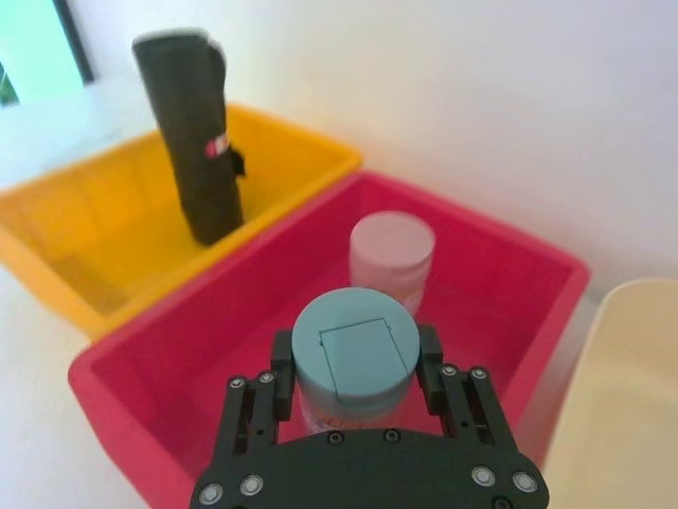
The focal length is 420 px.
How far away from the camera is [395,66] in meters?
0.330

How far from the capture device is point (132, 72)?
2.083 feet

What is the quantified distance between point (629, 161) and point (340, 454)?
0.259m

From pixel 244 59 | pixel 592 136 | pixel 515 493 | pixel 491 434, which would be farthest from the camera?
pixel 244 59

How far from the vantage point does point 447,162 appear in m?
0.345

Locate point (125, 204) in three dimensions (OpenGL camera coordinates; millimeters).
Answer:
(-186, 44, -358)

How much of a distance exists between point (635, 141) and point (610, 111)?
0.023m

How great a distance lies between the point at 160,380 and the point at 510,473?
199 millimetres

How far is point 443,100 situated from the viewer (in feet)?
1.042

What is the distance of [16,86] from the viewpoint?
97.2 centimetres

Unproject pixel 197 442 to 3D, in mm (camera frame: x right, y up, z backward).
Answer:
(-82, -107, -236)

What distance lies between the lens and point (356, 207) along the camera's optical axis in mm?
330

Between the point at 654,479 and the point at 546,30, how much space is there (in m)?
0.264

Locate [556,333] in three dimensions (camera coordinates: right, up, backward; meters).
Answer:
(0.113, -0.041, -0.216)

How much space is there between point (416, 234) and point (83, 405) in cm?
18.8

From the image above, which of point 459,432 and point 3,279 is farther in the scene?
point 3,279

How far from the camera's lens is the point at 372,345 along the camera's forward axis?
15.5 cm

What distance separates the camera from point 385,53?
12.96 inches

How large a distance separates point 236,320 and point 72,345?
0.118 metres

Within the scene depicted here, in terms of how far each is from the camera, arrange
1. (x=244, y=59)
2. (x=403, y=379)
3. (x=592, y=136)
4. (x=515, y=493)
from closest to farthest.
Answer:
(x=515, y=493)
(x=403, y=379)
(x=592, y=136)
(x=244, y=59)

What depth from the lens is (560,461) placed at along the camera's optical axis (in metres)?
0.231

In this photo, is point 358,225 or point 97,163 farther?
point 97,163
